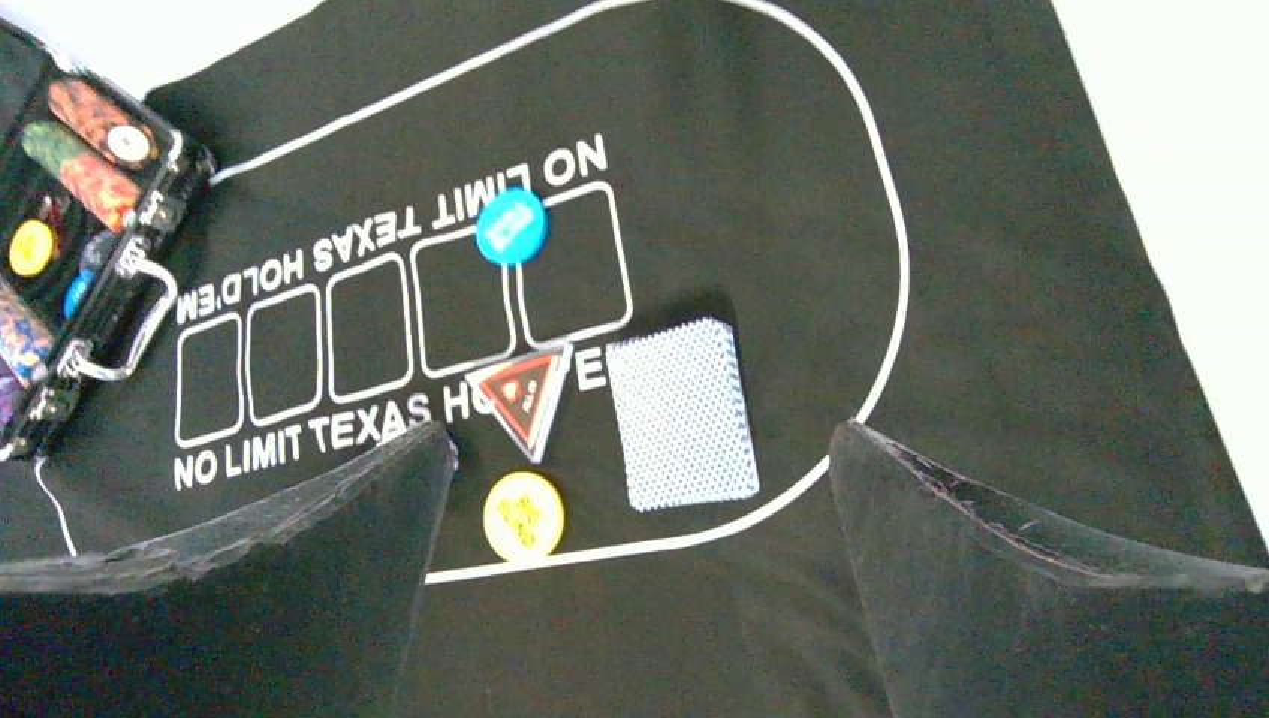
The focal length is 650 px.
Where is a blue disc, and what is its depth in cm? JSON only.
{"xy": [514, 217], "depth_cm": 40.9}
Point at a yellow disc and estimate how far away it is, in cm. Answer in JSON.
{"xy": [521, 504], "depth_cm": 37.3}
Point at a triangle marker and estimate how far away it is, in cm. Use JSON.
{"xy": [517, 385], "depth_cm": 38.3}
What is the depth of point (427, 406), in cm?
41.5
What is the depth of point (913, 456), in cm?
11.6
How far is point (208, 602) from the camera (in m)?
0.068
